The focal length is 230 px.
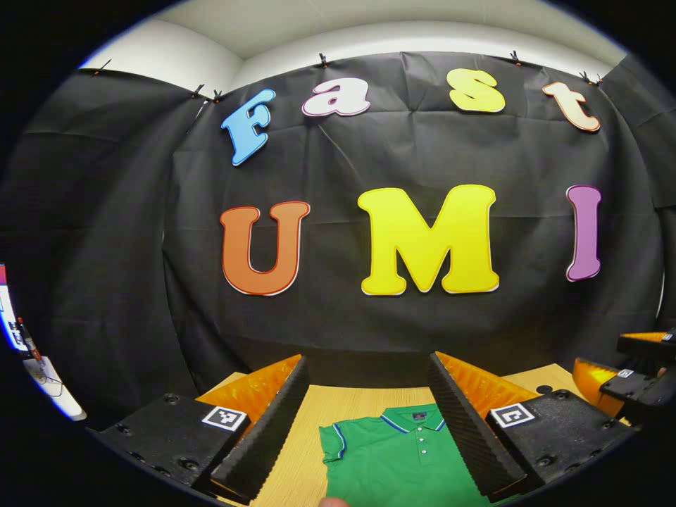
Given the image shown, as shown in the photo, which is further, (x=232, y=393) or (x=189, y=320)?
(x=189, y=320)

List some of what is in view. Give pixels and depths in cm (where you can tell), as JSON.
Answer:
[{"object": "green polo shirt", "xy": [394, 462]}, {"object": "light wooden table", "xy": [349, 405], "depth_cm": 45.6}]

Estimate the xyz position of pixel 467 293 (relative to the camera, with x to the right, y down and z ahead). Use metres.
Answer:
(0.309, 0.112, 0.468)

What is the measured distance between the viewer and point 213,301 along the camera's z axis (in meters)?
0.63

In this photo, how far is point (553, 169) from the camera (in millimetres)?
374

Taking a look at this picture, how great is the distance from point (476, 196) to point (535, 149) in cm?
30.8

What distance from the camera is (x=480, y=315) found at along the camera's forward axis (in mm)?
459

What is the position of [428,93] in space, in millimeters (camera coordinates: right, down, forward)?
(251, -577, 494)

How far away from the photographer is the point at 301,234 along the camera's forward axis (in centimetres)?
56.8

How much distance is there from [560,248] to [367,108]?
2.319 feet

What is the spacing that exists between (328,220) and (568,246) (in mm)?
646

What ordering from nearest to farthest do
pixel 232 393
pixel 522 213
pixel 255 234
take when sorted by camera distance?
pixel 232 393, pixel 522 213, pixel 255 234

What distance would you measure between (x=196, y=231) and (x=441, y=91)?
942mm

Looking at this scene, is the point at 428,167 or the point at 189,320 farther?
the point at 189,320

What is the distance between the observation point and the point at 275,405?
0.08m

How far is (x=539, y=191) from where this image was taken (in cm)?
40.5

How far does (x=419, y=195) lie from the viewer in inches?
19.74

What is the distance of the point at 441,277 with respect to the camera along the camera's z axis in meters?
0.48
